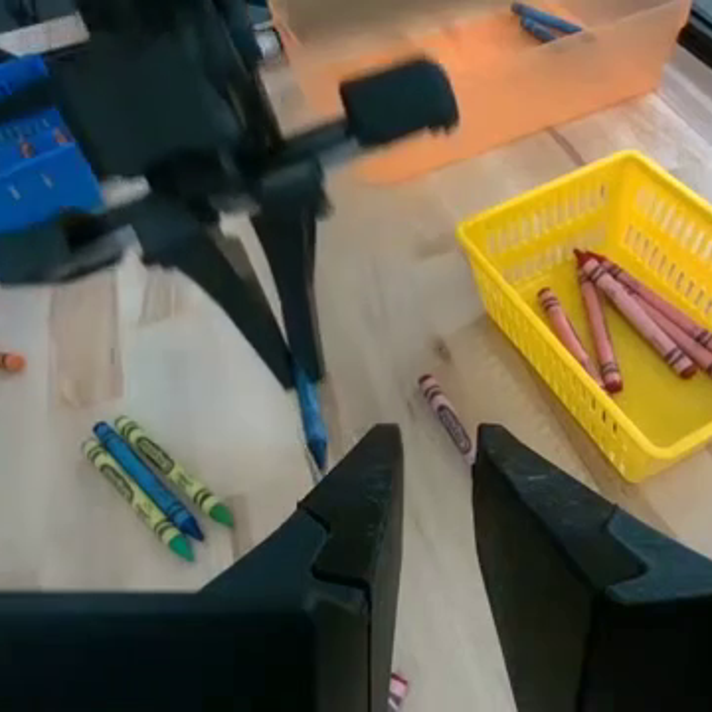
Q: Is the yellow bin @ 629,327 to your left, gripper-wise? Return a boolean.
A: False
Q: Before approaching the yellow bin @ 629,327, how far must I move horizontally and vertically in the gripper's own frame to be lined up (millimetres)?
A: right by 116, then down by 51
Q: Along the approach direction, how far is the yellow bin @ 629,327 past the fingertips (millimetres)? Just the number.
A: 225
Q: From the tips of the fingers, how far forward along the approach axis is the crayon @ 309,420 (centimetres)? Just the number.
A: 14.8
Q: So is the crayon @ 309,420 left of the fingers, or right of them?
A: left
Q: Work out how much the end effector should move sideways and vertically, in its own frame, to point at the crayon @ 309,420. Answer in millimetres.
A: left by 44, then down by 67
